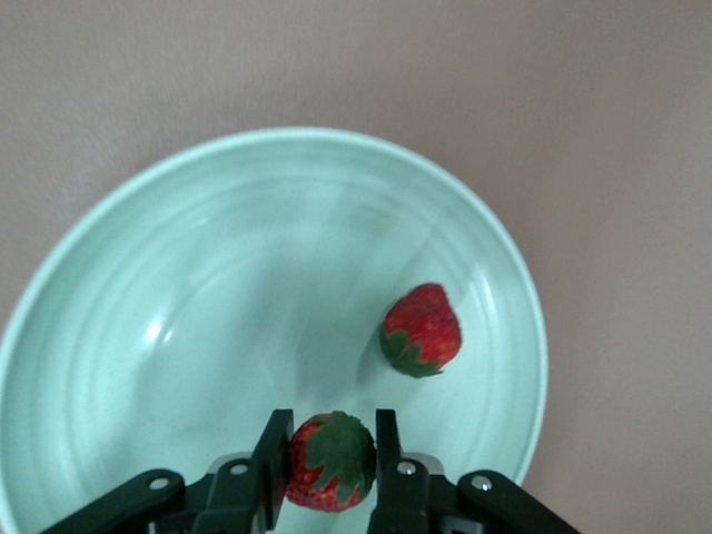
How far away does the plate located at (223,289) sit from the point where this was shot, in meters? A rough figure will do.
0.16 m.
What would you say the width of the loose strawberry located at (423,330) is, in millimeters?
32 mm.
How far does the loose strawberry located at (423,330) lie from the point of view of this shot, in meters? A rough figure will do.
0.16 m.
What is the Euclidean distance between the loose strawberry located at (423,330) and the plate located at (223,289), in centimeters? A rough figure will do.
8 cm.
